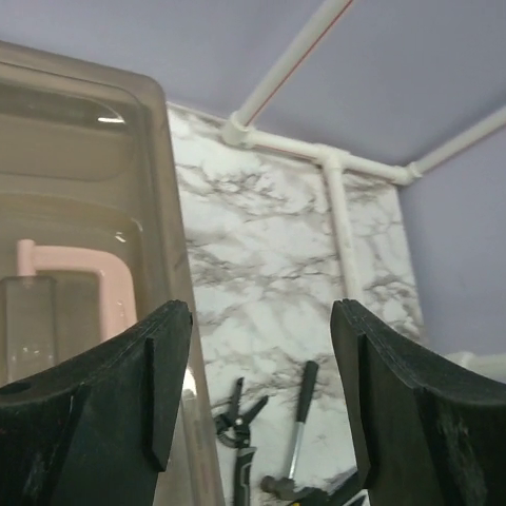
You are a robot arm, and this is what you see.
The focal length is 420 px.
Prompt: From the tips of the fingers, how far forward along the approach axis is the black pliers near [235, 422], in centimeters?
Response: around 7.7 cm

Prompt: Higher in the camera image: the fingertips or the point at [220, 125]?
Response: the point at [220, 125]

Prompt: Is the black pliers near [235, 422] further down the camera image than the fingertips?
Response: yes

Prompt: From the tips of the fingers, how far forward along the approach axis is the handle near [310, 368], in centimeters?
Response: around 15.9 cm

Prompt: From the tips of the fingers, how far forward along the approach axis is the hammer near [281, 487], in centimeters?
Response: around 1.9 cm

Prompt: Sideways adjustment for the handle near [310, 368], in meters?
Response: right 0.049 m

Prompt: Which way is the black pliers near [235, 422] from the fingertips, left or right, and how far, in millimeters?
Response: left 43 mm

